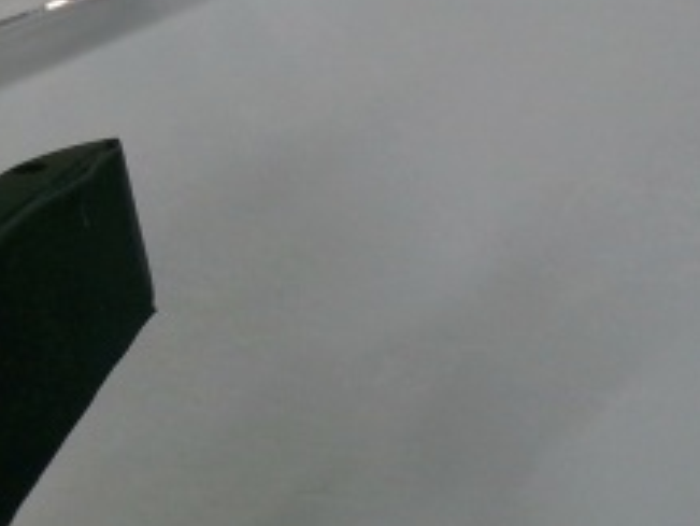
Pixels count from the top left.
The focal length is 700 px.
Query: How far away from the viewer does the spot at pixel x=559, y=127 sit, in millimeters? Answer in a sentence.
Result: The camera is separated from the spot at pixel x=559, y=127 by 211 millimeters.
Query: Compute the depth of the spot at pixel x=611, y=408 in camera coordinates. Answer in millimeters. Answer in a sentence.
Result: The spot at pixel x=611, y=408 lies at roughly 167 millimeters from the camera.
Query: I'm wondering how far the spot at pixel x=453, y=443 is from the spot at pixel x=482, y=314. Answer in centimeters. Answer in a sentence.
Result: distance from the spot at pixel x=482, y=314 to the spot at pixel x=453, y=443 is roughly 3 centimeters
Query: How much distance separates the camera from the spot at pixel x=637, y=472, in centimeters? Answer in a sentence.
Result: Along the camera's viewing axis, the spot at pixel x=637, y=472 is 16 centimeters out.
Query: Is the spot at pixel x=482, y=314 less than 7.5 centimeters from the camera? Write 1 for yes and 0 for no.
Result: 0
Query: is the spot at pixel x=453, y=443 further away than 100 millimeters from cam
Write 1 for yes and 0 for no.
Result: 1
